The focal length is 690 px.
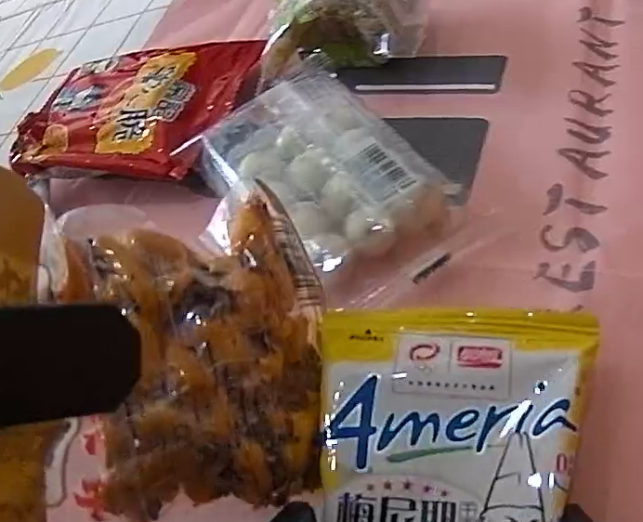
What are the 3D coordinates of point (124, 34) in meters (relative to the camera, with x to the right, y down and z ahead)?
(-0.125, -0.141, 0.406)

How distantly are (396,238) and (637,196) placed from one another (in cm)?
7.9

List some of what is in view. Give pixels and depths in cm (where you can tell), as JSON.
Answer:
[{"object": "yellow packet", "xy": [452, 472], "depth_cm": 13.2}, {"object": "clear bag", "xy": [202, 369]}]

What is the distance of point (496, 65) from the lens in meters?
0.269

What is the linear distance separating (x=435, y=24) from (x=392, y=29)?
0.139 ft

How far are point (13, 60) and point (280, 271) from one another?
0.406 m

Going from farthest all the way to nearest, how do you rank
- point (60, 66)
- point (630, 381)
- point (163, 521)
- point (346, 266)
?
point (60, 66), point (346, 266), point (163, 521), point (630, 381)

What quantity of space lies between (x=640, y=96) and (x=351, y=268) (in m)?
0.126

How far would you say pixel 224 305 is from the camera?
147 millimetres

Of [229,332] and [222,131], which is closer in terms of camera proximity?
[229,332]

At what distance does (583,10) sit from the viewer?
276mm

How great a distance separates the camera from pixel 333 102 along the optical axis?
0.790ft

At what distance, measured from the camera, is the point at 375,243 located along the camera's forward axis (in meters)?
0.219

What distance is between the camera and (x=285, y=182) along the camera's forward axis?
0.238 m

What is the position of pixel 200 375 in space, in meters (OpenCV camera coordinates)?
(-0.025, 0.022, 0.138)

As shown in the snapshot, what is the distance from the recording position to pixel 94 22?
0.438 metres

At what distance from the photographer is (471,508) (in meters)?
0.128
